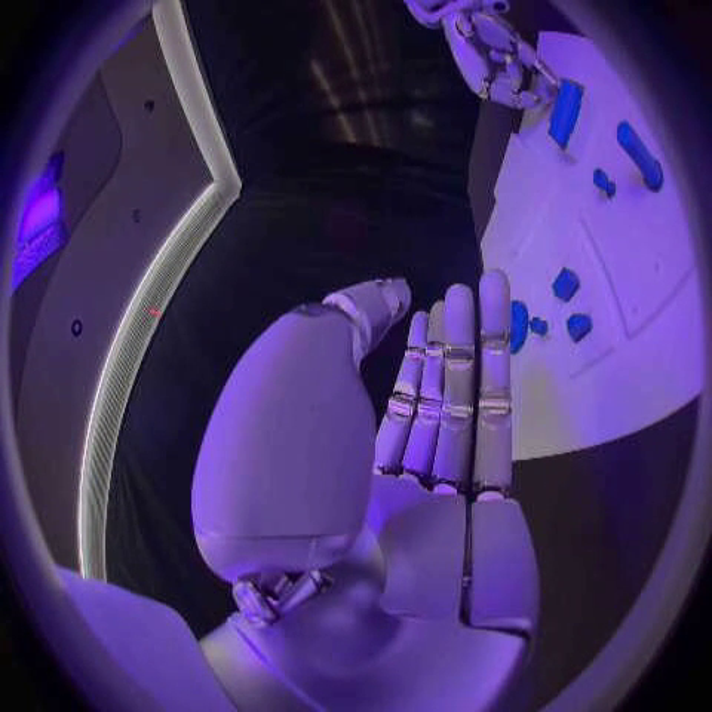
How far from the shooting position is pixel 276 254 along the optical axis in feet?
3.38

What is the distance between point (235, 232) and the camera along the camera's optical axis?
4.119ft

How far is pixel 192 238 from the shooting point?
1.29 metres

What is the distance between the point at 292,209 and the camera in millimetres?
1157

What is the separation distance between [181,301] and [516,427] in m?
1.80

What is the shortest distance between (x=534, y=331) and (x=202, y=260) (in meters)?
1.89

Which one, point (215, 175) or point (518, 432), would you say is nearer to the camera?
point (518, 432)

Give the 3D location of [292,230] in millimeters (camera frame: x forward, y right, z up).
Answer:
(1077, -383, 598)

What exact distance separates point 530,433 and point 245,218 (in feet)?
5.92

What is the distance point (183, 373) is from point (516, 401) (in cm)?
137.4

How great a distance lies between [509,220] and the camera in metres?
0.24

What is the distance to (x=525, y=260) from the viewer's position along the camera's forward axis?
0.658ft

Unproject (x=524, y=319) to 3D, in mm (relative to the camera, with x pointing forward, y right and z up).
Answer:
(196, 211, 35)

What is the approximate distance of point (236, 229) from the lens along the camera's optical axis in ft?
4.15

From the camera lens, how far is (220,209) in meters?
1.46

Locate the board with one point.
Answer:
(623, 371)
